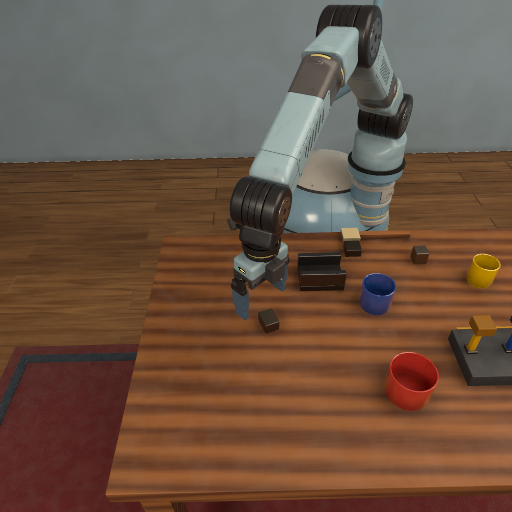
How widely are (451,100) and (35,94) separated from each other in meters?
2.73

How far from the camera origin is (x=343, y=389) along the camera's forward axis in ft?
2.92

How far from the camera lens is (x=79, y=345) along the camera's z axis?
6.330ft

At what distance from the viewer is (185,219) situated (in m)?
2.63

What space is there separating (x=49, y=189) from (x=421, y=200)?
7.867ft

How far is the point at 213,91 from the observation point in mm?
2852

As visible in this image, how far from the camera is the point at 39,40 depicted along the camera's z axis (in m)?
2.63

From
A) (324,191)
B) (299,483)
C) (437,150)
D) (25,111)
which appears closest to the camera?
(299,483)

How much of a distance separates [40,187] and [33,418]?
174.3 centimetres

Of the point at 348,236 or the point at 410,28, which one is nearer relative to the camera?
the point at 348,236

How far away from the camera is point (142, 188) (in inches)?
113.70

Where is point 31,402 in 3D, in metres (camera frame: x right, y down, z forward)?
(-0.882, 0.576, 1.727)

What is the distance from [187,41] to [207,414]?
2424 millimetres

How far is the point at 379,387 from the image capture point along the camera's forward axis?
2.931 feet

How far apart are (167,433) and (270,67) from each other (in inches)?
97.10

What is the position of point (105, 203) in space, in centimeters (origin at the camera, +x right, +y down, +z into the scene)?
(-94.8, -33.1, 276.7)

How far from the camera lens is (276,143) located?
0.72m

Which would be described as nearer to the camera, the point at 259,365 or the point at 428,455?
the point at 428,455

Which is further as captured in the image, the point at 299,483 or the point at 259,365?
the point at 259,365

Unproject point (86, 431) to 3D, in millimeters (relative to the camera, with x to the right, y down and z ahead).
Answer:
(-630, 653, 1634)

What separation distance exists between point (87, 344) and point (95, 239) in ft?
2.47

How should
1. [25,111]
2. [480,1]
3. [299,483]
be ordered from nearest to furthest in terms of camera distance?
1. [299,483]
2. [480,1]
3. [25,111]

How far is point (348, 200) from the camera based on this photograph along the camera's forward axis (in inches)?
60.38
